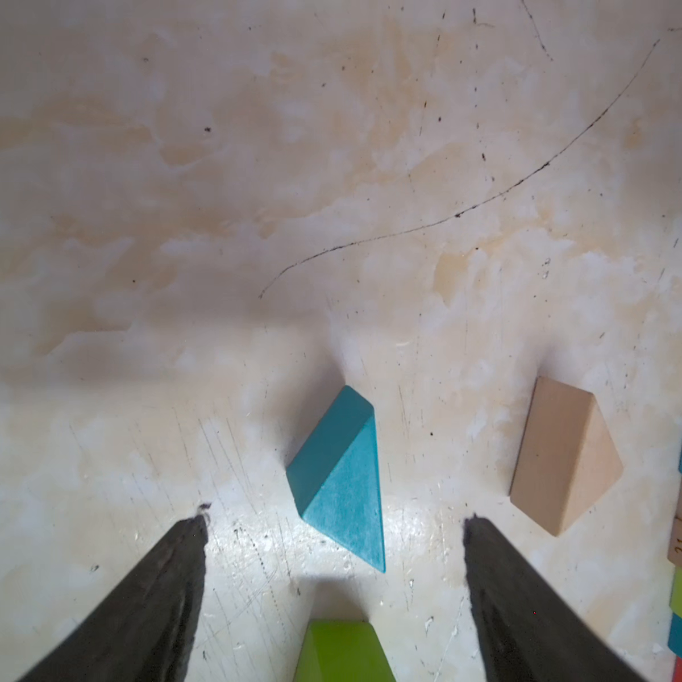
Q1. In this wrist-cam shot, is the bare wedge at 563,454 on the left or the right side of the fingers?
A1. Looks like right.

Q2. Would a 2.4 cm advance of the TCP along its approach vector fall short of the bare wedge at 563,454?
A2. Yes.

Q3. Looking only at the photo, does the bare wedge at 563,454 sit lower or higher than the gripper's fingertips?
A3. In the photo, the bare wedge at 563,454 appears higher than the gripper's fingertips.

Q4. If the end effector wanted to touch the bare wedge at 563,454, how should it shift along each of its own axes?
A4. It's 99 mm to the right, 28 mm down and 57 mm forward in the gripper's frame.

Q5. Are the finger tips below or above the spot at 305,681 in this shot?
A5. In the shot, the finger tips are above the spot at 305,681.

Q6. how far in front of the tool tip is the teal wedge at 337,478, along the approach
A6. Approximately 27 mm.

